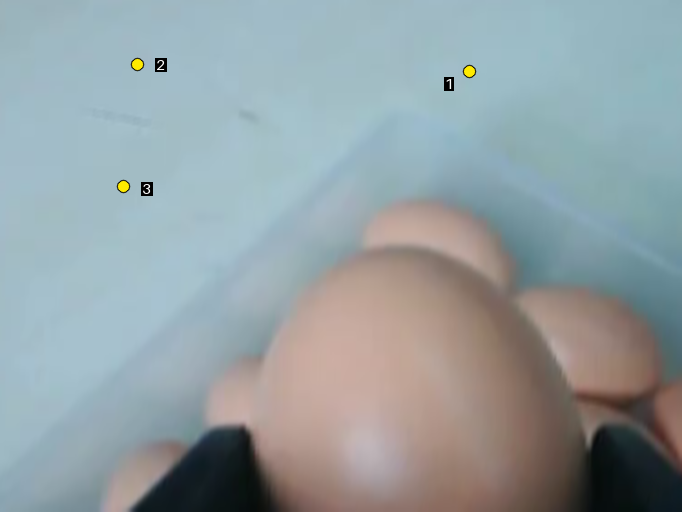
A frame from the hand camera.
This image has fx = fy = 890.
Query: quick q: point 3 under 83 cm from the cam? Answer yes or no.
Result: Yes.
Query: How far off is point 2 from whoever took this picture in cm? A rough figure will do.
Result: 44 cm.
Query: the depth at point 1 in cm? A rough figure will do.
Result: 42 cm.
